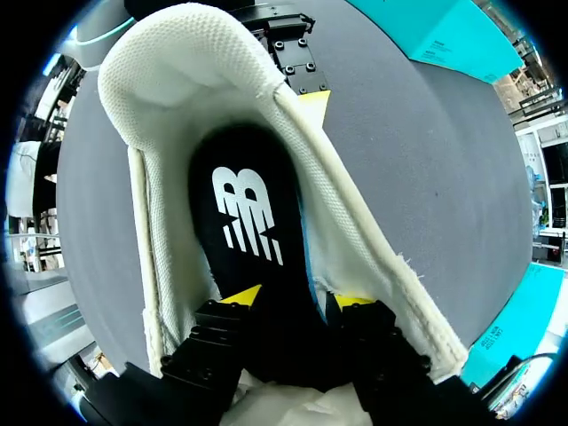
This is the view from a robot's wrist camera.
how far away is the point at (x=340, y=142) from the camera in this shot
13.2 cm

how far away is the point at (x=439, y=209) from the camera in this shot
13.6 cm

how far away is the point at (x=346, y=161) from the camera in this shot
13.3 cm

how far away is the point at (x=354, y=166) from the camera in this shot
13.3 cm

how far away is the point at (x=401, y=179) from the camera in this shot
13.4 cm

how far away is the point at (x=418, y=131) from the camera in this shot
13.4 cm

